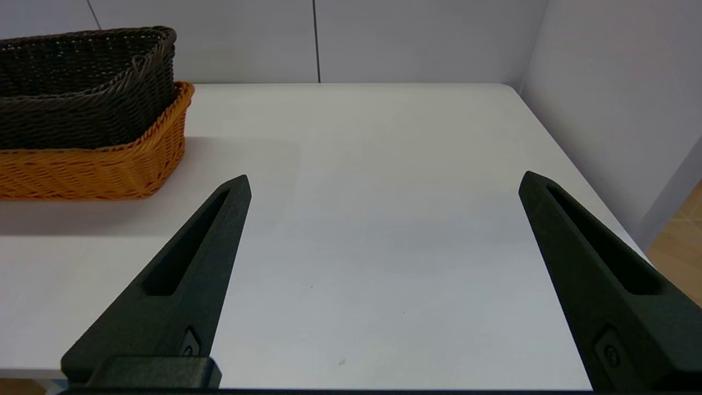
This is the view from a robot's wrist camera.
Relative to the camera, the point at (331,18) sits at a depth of 63.2 cm.
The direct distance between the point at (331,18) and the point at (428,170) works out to 35.6 cm.
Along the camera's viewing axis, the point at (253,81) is 71.9 cm out.
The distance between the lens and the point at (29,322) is 30.9 cm.
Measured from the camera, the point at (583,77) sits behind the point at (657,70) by 13.0 cm.
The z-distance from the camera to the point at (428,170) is 46.7 cm.
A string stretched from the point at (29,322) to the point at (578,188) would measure 58.4 cm.
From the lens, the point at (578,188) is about 43.0 cm away.
